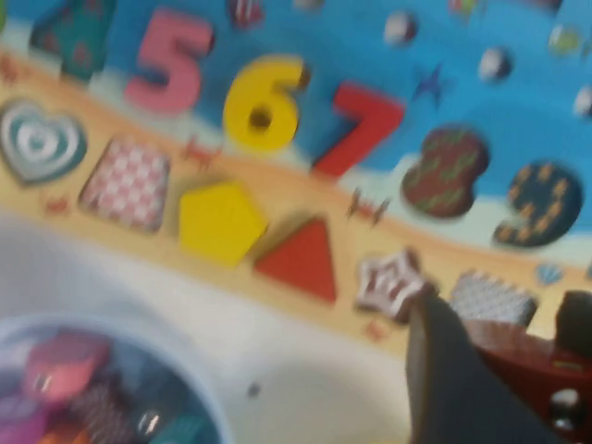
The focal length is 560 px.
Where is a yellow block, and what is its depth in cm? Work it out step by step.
Pixel: (223, 222)
Endpoints: (185, 194), (250, 248)
Apparent size = sqrt((250 - 185)^2 + (248 - 194)^2) = 85 px
True size ≈ 3.5 cm
Distance from the camera = focal length * true size / apparent size = 560 * 3.5 / 85 = 23.1 cm
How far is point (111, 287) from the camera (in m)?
0.244
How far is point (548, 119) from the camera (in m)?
0.225
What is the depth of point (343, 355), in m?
0.244
